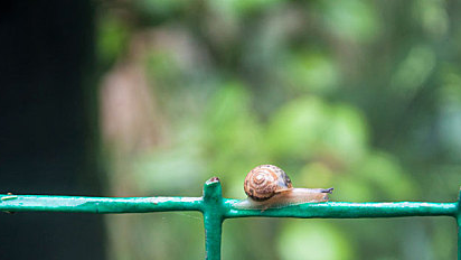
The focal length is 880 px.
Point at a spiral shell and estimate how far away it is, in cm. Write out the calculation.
Position in the image: (266, 182)
Edges: (244, 187), (290, 178)
Apparent size = √((290 − 244)² + (187 − 178)²) = 47 px
True size ≈ 1.0 cm
Depth = focal length × true size / apparent size = 880 × 1.0 / 47 = 18.7 cm
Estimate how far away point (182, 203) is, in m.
0.169
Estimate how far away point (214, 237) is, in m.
0.169
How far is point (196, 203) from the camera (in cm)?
17.0
